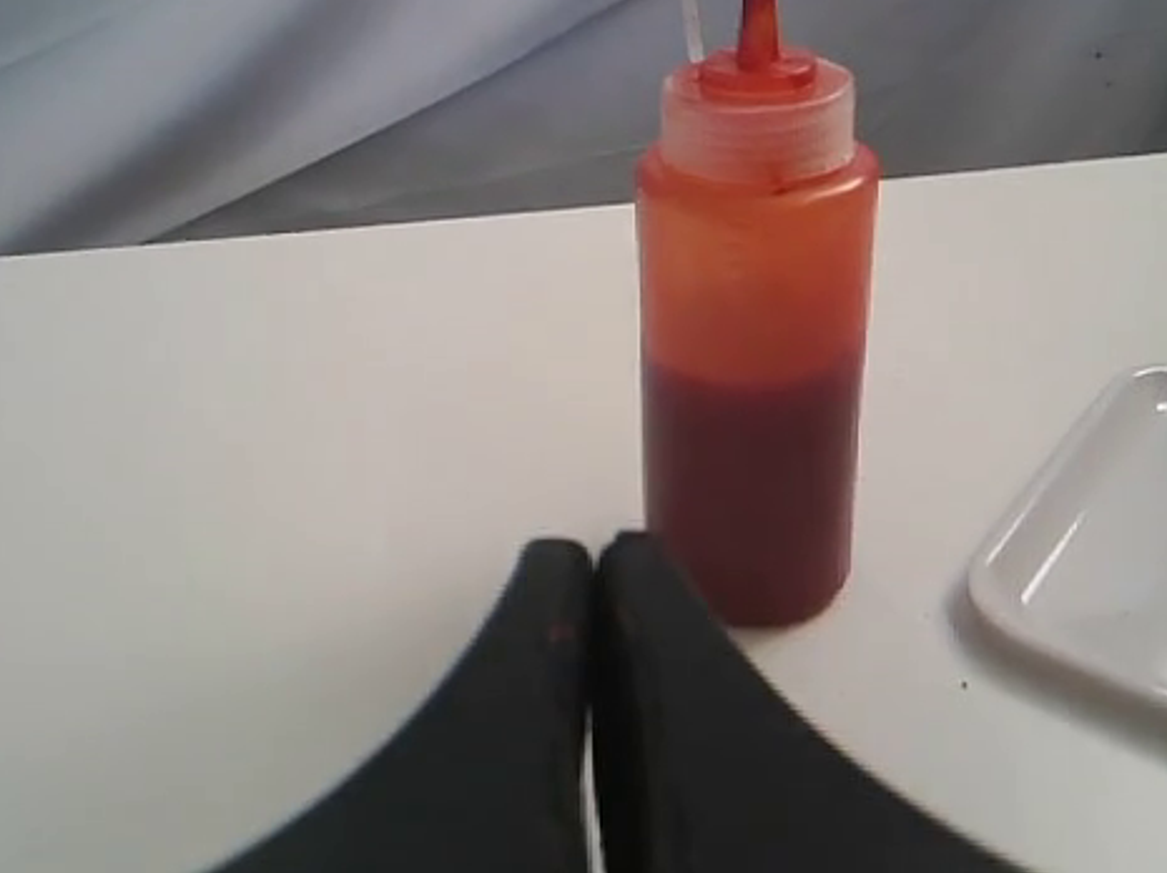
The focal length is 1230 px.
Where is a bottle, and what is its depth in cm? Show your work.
Location: (756, 181)
Opposite edges: (641, 275), (866, 290)
Size in pixels = sqrt((866 - 641)^2 + (290 - 275)^2) = 225 px
Physical size: about 6.5 cm
Depth = focal length * physical size / size in pixels = 1230 * 6.5 / 225 = 35.5 cm
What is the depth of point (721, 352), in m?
0.350
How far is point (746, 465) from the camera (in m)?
0.366
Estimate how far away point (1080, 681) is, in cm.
36.8
